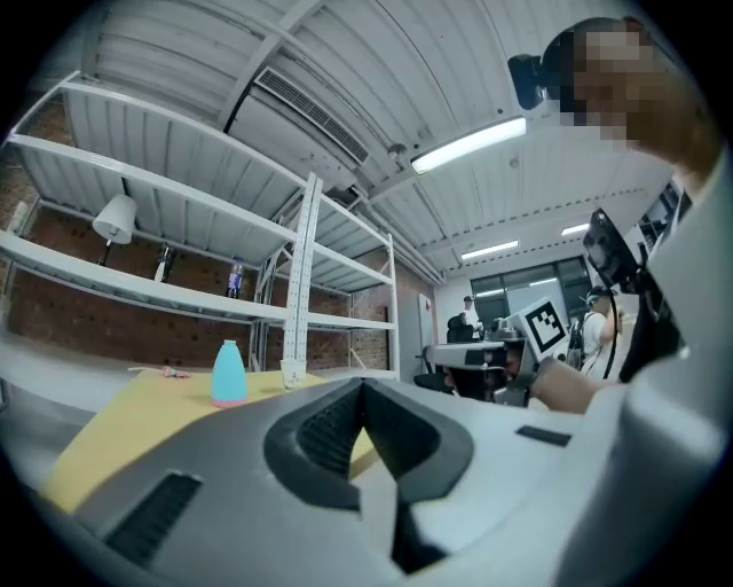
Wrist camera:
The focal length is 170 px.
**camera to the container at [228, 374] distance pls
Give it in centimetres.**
Approximately 28.2 cm.

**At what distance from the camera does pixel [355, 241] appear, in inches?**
Roughly 65.4 in from the viewpoint.

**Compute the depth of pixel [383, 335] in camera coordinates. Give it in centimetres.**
Depth: 247.5 cm.

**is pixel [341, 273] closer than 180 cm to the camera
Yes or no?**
Yes

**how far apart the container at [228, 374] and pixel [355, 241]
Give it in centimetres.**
Estimated: 154.5 cm.

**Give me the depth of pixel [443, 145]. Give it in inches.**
About 47.3 in from the camera.

